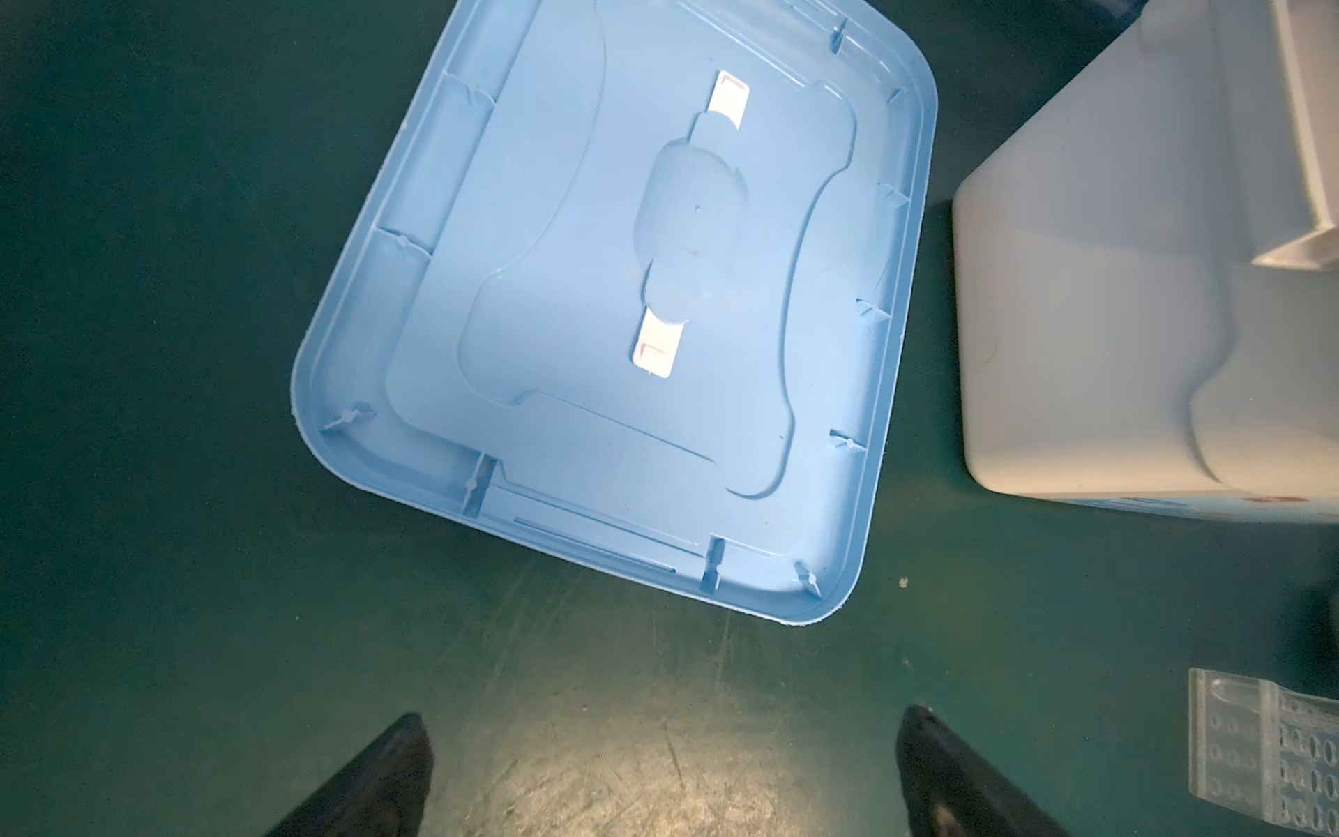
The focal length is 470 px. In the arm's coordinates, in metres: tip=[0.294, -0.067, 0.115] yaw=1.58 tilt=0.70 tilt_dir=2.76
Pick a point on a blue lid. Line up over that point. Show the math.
Blue lid: at (597, 364)
Spot straight below the gripper: (576, 637)
Gap right in the image ≈ 0.005 m
Gap up in the image ≈ 0.106 m
Image right, in the arm's axes = (cos(yaw), sin(yaw)) = (cos(1.58), sin(1.58)) = (-0.009, 1.000)
Image up, in the arm's axes = (-sin(yaw), cos(yaw)) = (-1.000, -0.009)
Move = gap right × image right + gap up × image up = 0.005 × (-0.009, 1.000) + 0.106 × (-1.000, -0.009) = (-0.106, 0.004) m
Goal = tip + move = (0.294, -0.067) + (-0.106, 0.004) = (0.188, -0.063) m
Distance to move = √((-0.106)² + 0.004²) = 0.106 m
Lined up before moving (within 0.02 m)? 0.106 ≥ 0.02, so no
